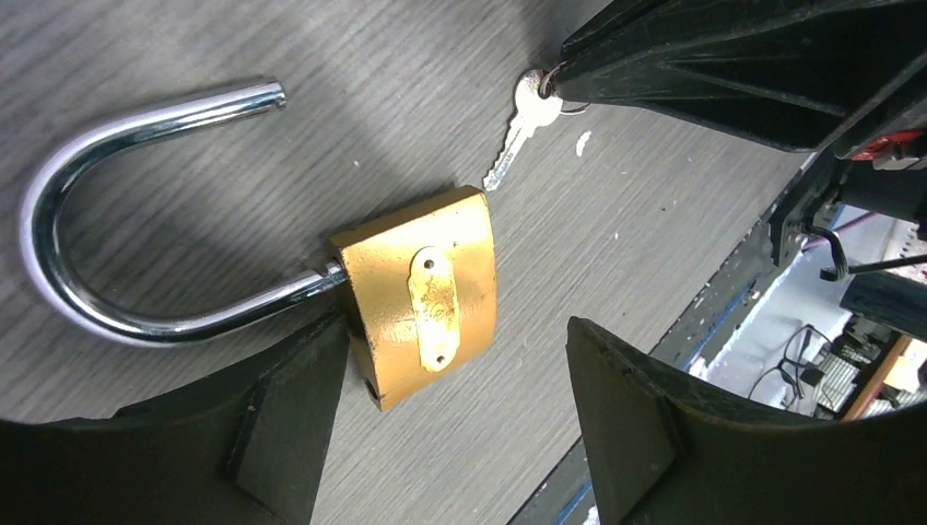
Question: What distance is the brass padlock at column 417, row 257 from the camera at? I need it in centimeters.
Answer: 13.8 cm

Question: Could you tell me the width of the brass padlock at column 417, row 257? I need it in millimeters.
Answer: 50 mm

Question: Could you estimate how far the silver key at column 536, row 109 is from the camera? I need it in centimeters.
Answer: 16.5 cm

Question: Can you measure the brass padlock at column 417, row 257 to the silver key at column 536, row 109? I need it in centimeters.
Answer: 7.0 cm

